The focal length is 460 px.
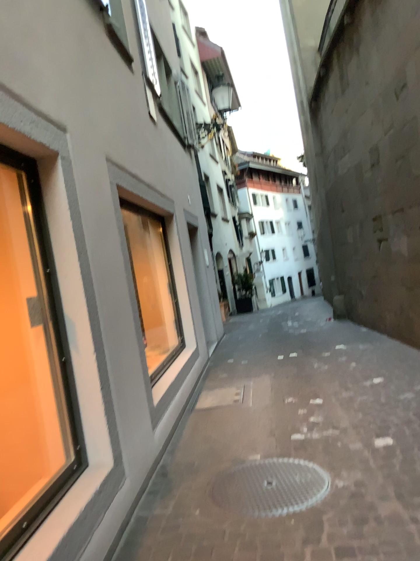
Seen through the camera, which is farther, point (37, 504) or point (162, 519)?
point (162, 519)

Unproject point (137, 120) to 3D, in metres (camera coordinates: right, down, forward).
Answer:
(-0.69, -1.50, 4.52)

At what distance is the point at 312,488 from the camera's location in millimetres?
2578

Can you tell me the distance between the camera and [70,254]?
8.23 ft

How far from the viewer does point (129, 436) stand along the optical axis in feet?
9.00

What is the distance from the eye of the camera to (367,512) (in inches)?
89.4

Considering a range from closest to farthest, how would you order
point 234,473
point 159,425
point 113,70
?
point 234,473
point 159,425
point 113,70

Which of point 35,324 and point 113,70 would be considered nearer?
point 35,324

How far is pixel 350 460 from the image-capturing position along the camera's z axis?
2.84 metres

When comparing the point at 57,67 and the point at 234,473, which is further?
the point at 234,473

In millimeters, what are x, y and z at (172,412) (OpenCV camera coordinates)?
(-310, 1179, 3980)

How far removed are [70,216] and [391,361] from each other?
3.72 m

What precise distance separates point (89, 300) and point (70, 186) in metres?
0.63

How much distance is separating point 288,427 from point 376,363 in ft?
5.69

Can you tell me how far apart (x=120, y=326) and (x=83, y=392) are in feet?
1.59

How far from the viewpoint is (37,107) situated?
2.23 m

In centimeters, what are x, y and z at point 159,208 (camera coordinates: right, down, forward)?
(-51, -69, 482)

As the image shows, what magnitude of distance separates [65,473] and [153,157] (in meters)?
3.50

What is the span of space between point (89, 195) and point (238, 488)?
1.94 m

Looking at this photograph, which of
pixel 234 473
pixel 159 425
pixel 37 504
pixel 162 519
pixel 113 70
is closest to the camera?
pixel 37 504

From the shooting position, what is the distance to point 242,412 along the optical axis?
405cm

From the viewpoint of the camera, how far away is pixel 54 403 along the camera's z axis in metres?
2.52

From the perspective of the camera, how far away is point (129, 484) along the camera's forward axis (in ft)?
8.46
